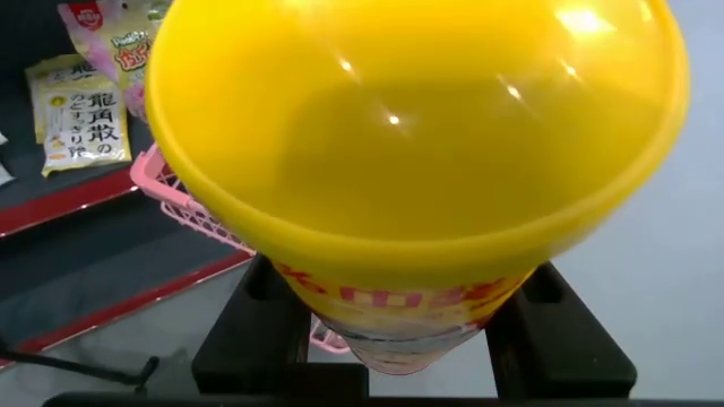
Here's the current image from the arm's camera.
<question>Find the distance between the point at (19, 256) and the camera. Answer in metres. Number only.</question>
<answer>0.944</answer>
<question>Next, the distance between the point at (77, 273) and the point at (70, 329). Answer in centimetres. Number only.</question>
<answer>13.7</answer>
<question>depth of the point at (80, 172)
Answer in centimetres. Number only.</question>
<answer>62.0</answer>
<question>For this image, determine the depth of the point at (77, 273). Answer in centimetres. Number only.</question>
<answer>94.2</answer>
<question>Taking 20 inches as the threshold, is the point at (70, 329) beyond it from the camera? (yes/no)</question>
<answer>yes</answer>
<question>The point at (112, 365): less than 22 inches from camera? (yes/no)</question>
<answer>no</answer>
